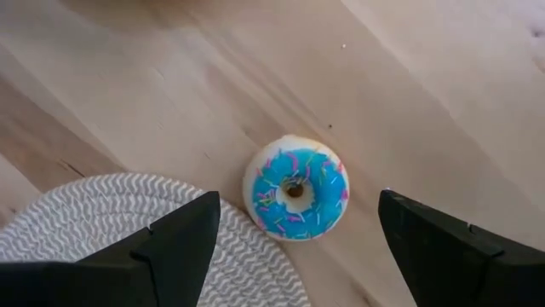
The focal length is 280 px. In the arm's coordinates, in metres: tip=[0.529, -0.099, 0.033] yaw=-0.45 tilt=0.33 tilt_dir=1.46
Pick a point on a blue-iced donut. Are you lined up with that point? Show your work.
Blue-iced donut: at (295, 189)
Spot straight below the gripper: (305, 193)
Offset right in the image ≈ -0.005 m
Offset up in the image ≈ 0.001 m
Image right, in the arm's axes = (cos(yaw), sin(yaw)) = (cos(-0.45), sin(-0.45)) = (0.900, -0.435)
Image up, in the arm's axes = (-sin(yaw), cos(yaw)) = (0.435, 0.900)
Move = offset right × image right + offset up × image up = -0.005 × (0.900, -0.435) + 0.001 × (0.435, 0.900) = (-0.004, 0.003) m
New position = tip + move = (0.529, -0.099) + (-0.004, 0.003) = (0.525, -0.096) m
Distance to move = √((-0.004)² + 0.003²) = 0.005 m
Lined up (within 0.02 m)? 0.005 < 0.02, so yes
